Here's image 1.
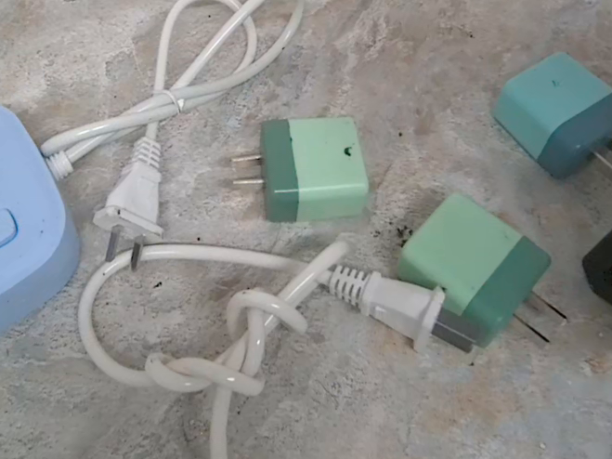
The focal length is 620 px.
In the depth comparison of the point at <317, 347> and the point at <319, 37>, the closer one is the point at <317, 347>.
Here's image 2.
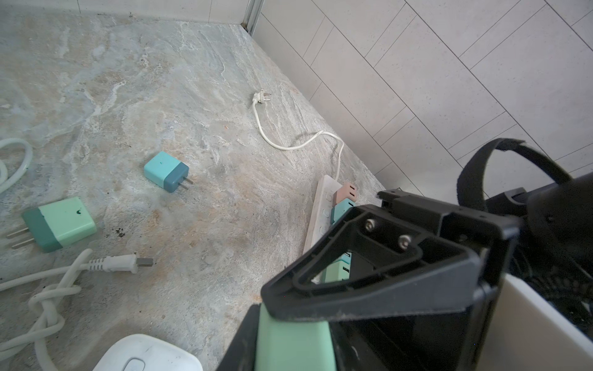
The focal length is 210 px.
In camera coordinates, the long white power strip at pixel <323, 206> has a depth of 17.0 inches.
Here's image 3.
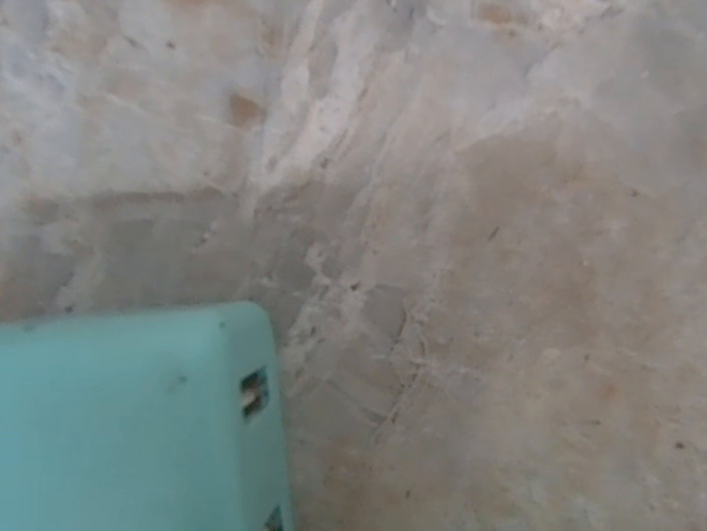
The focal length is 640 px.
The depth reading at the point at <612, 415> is 3.6 inches.
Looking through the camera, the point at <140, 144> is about 4.0 inches away.
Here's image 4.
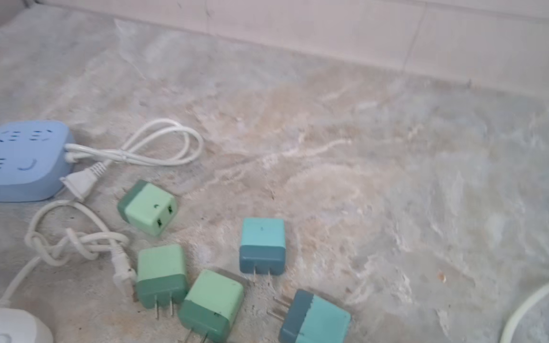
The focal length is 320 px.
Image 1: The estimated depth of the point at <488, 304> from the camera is 10.3 inches.
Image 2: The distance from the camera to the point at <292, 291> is 3.4 inches.
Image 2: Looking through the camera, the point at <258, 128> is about 19.0 inches away.
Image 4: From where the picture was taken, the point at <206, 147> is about 15.9 inches away.
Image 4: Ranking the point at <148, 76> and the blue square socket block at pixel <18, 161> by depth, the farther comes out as the point at <148, 76>.
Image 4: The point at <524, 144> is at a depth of 17.0 inches.
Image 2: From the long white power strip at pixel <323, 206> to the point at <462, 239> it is 13.2 inches.
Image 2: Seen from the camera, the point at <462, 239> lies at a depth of 3.8 inches.
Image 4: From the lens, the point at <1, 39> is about 22.0 inches away.
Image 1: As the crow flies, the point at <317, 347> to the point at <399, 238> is 2.5 inches.
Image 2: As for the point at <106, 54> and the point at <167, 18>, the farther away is the point at <167, 18>.
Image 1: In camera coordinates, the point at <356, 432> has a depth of 10.3 inches.
